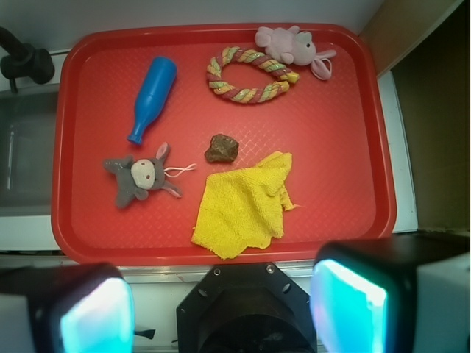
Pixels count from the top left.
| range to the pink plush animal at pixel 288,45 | 28.5 centimeters |
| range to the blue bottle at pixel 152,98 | 26.5 centimeters |
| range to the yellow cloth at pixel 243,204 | 26.7 centimeters |
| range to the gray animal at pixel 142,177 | 24.9 centimeters |
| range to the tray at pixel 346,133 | 28.9 centimeters |
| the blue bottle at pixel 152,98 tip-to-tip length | 10.5 centimeters |
